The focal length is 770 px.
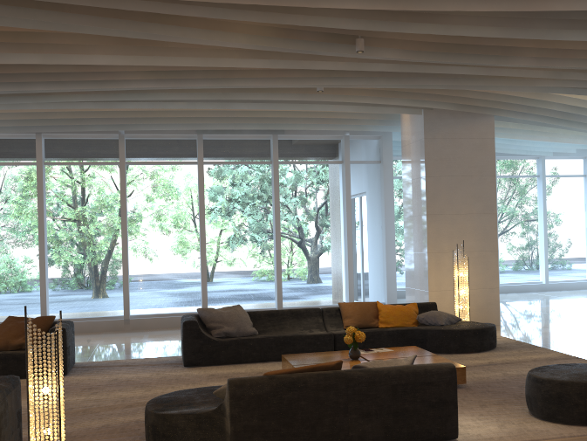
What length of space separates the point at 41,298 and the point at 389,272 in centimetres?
631

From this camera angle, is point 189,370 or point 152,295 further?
point 152,295

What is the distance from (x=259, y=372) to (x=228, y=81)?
3.66 meters

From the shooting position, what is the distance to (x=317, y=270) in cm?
1488

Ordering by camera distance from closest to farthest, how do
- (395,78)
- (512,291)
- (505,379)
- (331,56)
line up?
(505,379), (331,56), (395,78), (512,291)

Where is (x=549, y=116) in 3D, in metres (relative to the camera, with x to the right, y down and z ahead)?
(4.63, -1.89, 13.73)

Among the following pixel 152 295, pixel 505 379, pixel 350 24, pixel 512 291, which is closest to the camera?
pixel 350 24

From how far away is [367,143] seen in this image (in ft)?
49.6

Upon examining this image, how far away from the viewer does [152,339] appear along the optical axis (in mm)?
12651

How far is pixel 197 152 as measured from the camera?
14.5 meters

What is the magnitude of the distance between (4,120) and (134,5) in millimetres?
7727

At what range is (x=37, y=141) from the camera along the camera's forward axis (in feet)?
45.7

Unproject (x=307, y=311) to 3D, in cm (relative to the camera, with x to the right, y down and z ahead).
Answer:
(19, 123, 1051)

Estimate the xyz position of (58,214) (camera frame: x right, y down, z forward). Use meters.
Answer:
(-4.15, -0.10, 14.16)

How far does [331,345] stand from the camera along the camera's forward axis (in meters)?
9.81

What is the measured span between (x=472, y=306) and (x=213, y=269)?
16.0 ft

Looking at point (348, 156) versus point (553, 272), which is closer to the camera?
point (348, 156)

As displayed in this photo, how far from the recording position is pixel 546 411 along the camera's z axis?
19.7ft

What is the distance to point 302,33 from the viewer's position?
8.02 m

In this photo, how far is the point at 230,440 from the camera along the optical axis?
5299 mm

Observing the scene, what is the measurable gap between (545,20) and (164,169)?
848 cm

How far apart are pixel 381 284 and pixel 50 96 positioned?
7.16 metres

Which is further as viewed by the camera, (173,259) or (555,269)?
(555,269)
